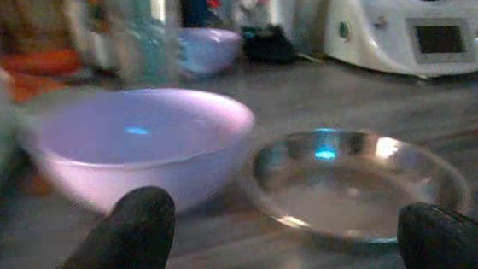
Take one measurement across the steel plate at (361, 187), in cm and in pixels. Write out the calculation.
True size ~ 16.0 cm
Edges: (244, 173), (469, 200)
Size in pixels = sqrt((469 - 244)**2 + (200 - 173)**2) = 227 px
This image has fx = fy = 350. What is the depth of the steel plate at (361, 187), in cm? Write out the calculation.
Distance = focal length * true size / size in pixels = 350 * 16.0 / 227 = 24.7 cm
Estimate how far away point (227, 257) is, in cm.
21.3
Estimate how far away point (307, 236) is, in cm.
23.0
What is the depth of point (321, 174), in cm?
28.4
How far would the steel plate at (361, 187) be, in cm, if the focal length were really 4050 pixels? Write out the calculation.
Distance = focal length * true size / size in pixels = 4050 * 16.0 / 227 = 285.5 cm
